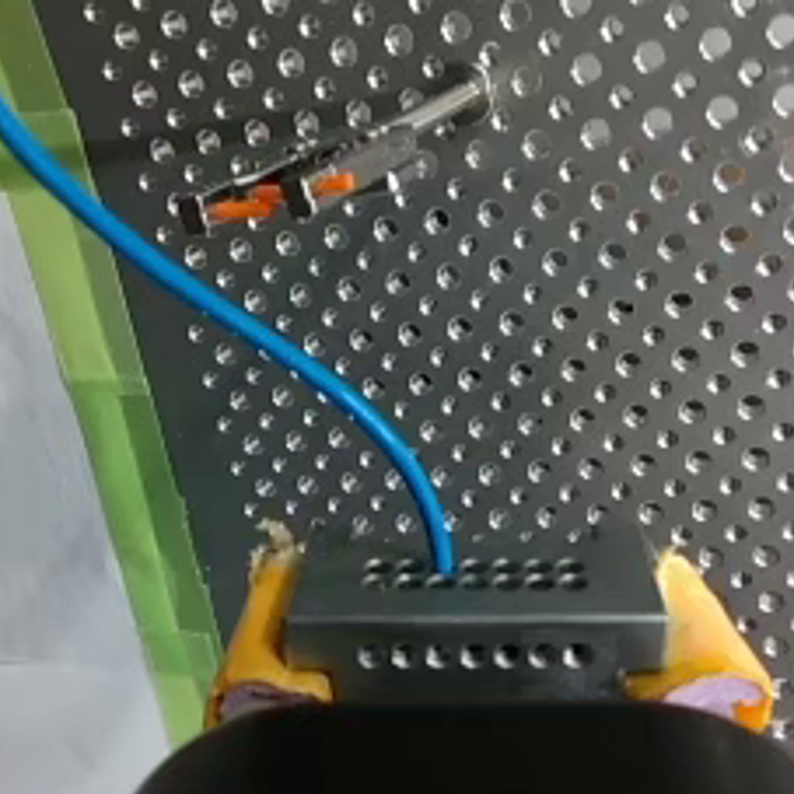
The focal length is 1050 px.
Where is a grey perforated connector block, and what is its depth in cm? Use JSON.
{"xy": [473, 592], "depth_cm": 11.6}
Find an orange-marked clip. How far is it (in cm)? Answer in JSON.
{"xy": [323, 173], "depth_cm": 20.9}
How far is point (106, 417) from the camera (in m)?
0.453
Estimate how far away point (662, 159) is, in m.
0.342
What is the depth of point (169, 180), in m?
0.394
